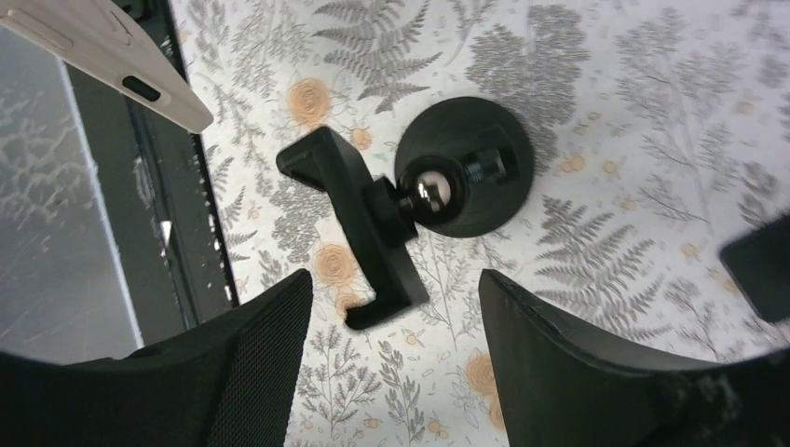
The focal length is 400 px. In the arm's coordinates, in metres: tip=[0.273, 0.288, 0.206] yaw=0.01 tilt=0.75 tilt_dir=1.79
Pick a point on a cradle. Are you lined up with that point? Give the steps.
Cradle: at (359, 209)
Spot straight below the gripper: (396, 277)
Gap right in the image ≈ -0.010 m
Gap up in the image ≈ 0.026 m
Image right, in the arm's axes = (cos(yaw), sin(yaw)) = (cos(0.01), sin(0.01)) = (1.000, 0.010)
Image up, in the arm's axes = (-sin(yaw), cos(yaw)) = (-0.010, 1.000)
Move = gap right × image right + gap up × image up = -0.010 × (1.000, 0.010) + 0.026 × (-0.010, 1.000) = (-0.010, 0.026) m
Target = tip + move = (0.273, 0.288) + (-0.010, 0.026) = (0.263, 0.314) m
Length of the move = √((-0.010)² + 0.026²) = 0.028 m
Lined up (within 0.02 m)? 0.028 ≥ 0.02, so no
